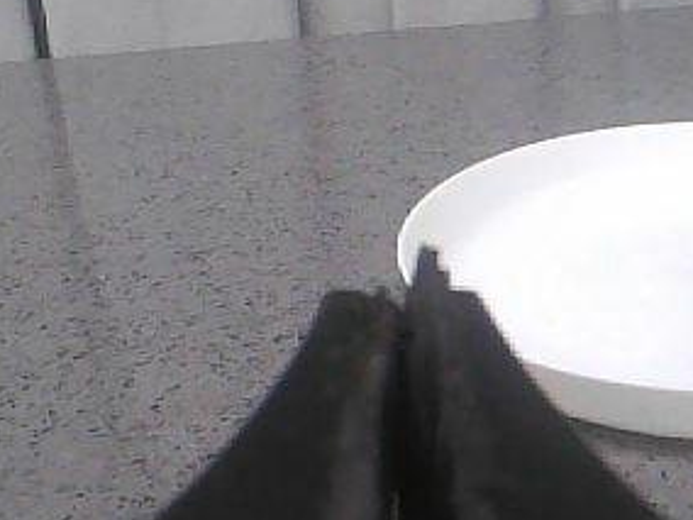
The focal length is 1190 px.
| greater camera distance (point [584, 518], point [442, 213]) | point [442, 213] |
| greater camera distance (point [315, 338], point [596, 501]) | point [315, 338] |
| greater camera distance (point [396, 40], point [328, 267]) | point [396, 40] |
